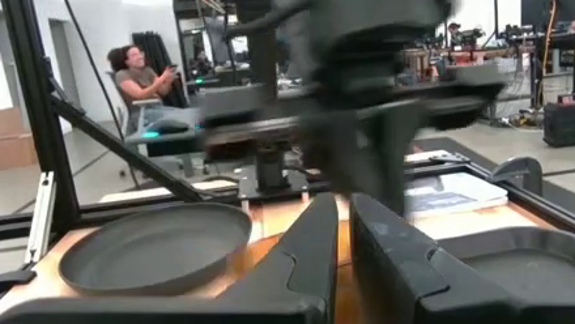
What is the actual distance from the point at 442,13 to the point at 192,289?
1.356 feet

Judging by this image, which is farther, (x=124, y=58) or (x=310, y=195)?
(x=124, y=58)

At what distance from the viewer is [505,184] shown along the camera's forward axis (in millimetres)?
690

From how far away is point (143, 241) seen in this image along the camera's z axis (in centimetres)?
65.5

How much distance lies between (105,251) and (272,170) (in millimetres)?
309

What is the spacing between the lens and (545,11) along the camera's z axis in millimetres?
4143

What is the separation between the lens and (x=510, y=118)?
404.3 centimetres

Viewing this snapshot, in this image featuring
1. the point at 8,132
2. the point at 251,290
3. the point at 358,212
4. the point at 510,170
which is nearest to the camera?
the point at 251,290

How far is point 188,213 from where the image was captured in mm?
705

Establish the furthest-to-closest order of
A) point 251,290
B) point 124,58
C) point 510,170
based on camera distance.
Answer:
point 124,58 → point 510,170 → point 251,290

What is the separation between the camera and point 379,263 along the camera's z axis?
0.079 m

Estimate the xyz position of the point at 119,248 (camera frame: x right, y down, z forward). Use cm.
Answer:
(-24.5, 12.6, 63.8)

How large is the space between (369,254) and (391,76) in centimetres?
16.0

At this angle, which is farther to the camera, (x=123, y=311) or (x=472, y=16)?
(x=472, y=16)

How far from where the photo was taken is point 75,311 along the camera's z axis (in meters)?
0.036

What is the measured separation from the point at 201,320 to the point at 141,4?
219.44 inches

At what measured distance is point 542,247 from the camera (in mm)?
510

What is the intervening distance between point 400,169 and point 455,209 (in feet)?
1.461

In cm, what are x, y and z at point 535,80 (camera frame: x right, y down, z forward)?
(261.1, -85.8, 428.1)

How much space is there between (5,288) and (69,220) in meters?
0.176

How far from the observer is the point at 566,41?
404.0cm

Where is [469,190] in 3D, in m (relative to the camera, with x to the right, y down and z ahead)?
(0.302, 0.046, 0.691)

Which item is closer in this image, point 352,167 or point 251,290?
point 251,290
